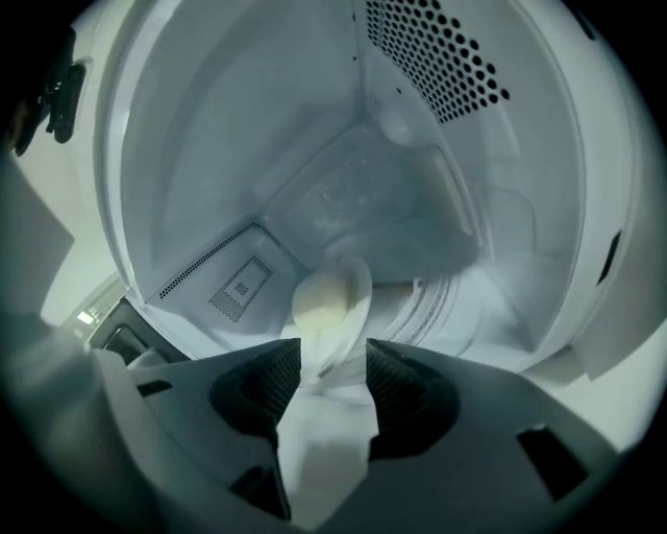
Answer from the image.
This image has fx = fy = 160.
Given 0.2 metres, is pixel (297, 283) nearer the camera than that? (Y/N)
N

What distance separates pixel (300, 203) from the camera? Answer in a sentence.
The z-distance from the camera to pixel (300, 203) is 0.303 metres.

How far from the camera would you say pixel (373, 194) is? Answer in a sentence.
Pixel (373, 194) lies at roughly 0.268 metres from the camera.

